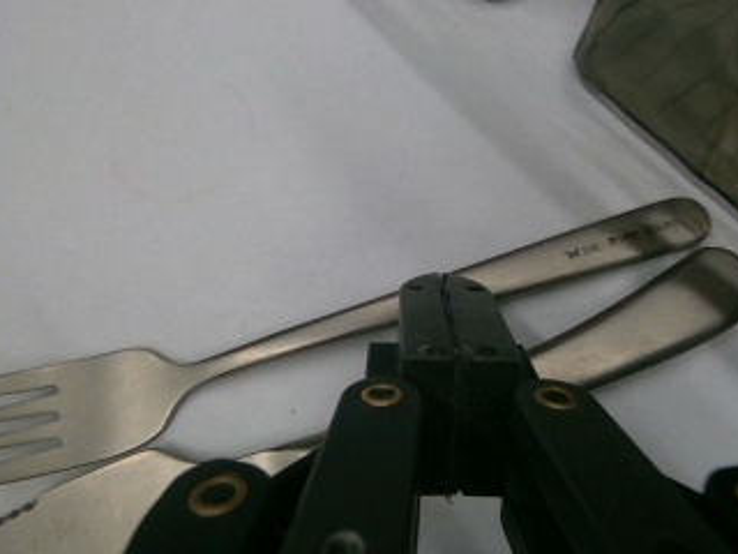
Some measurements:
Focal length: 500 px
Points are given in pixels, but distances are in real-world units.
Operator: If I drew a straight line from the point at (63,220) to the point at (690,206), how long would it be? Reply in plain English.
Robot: Taking depth into account, the point at (63,220) and the point at (690,206) are 6.2 inches apart.
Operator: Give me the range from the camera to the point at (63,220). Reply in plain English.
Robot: The camera is separated from the point at (63,220) by 5.2 inches.
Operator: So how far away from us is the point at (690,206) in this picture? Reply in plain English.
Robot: The depth of the point at (690,206) is 4.7 inches.
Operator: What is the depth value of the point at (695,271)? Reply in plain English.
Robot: Measured from the camera, the point at (695,271) is 4.3 inches away.
